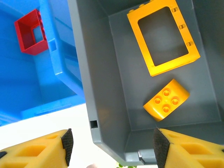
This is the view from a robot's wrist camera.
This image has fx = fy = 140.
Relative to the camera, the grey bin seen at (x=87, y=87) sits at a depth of 0.130 metres.
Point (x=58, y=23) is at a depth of 0.152 metres.
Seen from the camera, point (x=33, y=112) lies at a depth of 0.226 metres.
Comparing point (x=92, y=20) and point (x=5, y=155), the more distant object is point (x=92, y=20).
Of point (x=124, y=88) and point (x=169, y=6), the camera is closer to point (x=169, y=6).
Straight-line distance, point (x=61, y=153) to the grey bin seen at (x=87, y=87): 0.065 metres.
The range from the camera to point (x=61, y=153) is 0.075 metres.
